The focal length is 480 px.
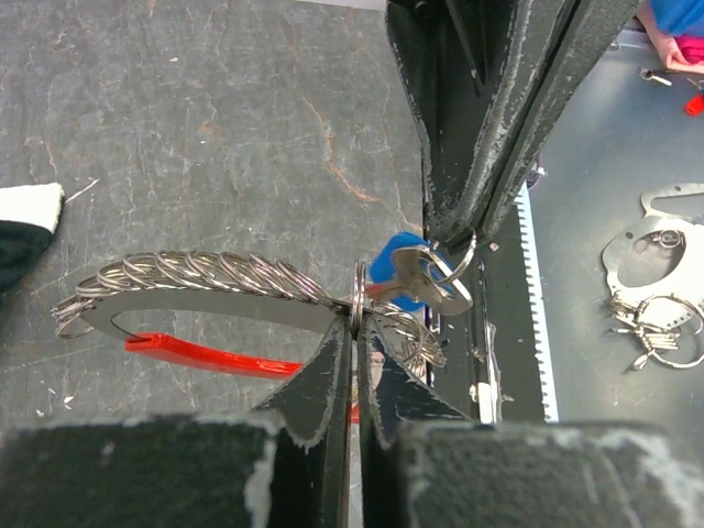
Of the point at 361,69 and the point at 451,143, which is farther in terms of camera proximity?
the point at 361,69

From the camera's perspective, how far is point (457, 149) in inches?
4.63

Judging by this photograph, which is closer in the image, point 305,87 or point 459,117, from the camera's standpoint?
point 459,117

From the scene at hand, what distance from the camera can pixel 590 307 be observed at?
0.519 metres

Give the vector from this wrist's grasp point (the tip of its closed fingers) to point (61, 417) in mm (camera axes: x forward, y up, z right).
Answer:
(273, -117, -259)

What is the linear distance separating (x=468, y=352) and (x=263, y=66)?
17.77 inches

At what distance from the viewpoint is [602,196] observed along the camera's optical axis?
1.935ft

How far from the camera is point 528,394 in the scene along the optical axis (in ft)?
1.539

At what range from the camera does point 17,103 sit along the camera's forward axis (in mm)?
568

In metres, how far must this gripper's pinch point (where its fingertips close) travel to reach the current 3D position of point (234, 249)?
0.385

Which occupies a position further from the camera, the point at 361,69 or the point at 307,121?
the point at 361,69

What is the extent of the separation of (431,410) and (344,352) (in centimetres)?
3.9

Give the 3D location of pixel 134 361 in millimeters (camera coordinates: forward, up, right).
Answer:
(450, -92, -205)

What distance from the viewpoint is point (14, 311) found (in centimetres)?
45.9

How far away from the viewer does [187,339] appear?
0.465 metres

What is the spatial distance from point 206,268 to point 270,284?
0.057ft

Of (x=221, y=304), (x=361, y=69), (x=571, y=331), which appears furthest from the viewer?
(x=361, y=69)

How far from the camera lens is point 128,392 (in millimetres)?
437

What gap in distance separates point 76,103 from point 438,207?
0.605 m

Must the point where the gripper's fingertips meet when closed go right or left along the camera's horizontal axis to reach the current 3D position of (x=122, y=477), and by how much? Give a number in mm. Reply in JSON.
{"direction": "left", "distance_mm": 16}

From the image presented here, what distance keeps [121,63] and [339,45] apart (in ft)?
0.944

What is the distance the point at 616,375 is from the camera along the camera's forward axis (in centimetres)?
48.7

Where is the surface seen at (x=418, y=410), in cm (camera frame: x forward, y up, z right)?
(7.8, -2.4, 1.1)

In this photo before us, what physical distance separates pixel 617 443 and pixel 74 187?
1.963 feet

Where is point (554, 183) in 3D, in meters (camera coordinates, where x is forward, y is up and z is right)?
(0.593, 0.102, 0.256)

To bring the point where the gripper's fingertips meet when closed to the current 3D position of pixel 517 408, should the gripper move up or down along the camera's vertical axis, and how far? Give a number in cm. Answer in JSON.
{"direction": "down", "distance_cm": 12.3}

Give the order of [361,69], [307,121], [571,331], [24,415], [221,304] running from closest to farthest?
[221,304] → [24,415] → [571,331] → [307,121] → [361,69]
